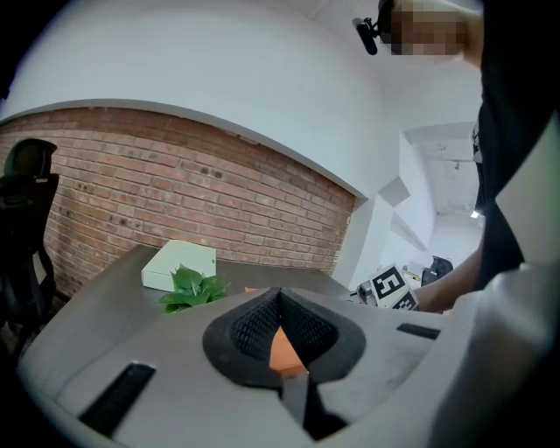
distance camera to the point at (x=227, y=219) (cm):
68.7
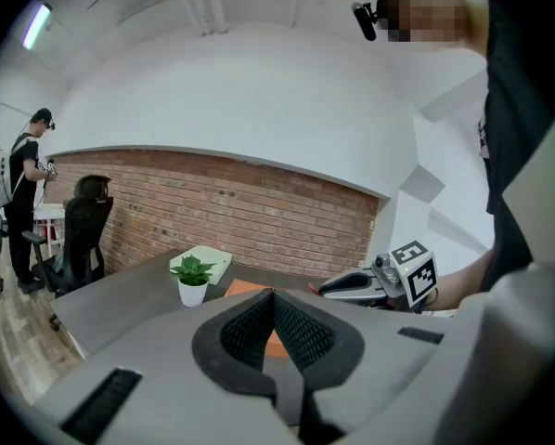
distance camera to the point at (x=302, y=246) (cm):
94.9
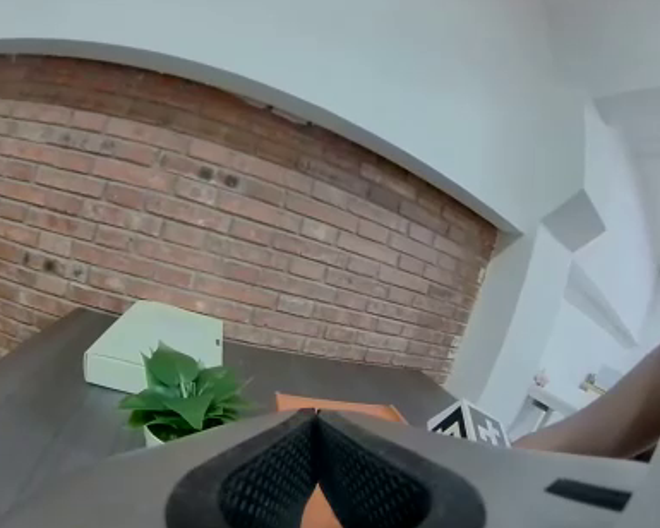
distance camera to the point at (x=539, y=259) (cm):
92.2
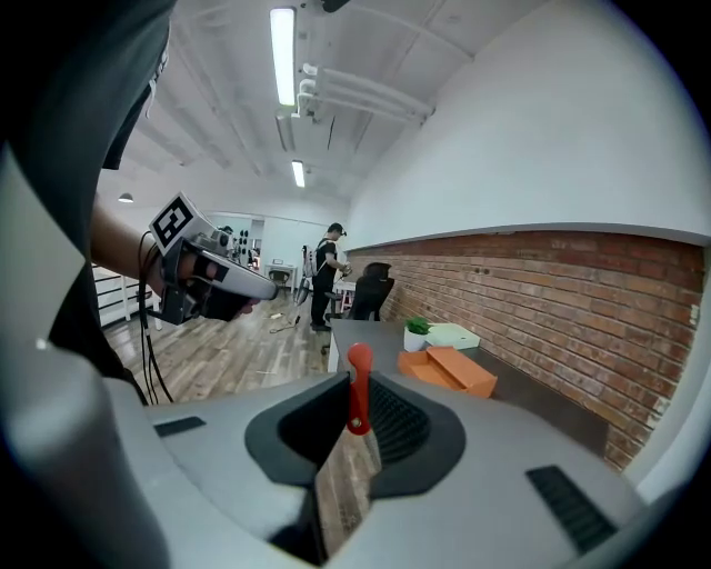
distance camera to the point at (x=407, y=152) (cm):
167.8
